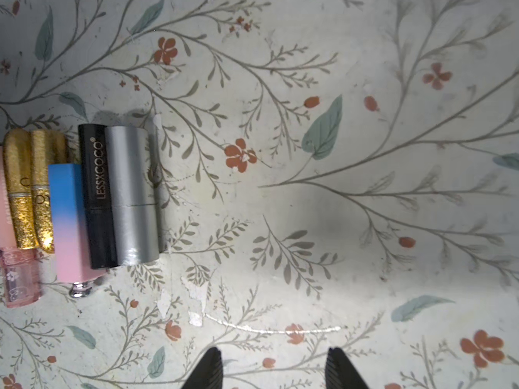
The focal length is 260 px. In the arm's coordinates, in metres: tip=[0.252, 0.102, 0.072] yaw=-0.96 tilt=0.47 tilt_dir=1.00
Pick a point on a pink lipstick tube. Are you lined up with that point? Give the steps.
Pink lipstick tube: pixel (20, 269)
Where the gripper would land: (298, 303)
Offset right in the picture ≈ -0.191 m
Offset up in the picture ≈ 0.012 m
Picture right, in the arm's axes = (cos(yaw), sin(yaw)) = (cos(-0.96), sin(-0.96)) = (0.574, -0.819)
Picture up, in the arm's axes = (-sin(yaw), cos(yaw)) = (0.819, 0.574)
Move = offset right × picture right + offset up × picture up = -0.191 × (0.574, -0.819) + 0.012 × (0.819, 0.574) = (-0.100, 0.163) m
Goal = tip + move = (0.252, 0.102) + (-0.100, 0.163) = (0.152, 0.265) m
Length of the move = √((-0.100)² + 0.163²) = 0.191 m
Lined up (within 0.02 m)? 0.191 ≥ 0.02, so no
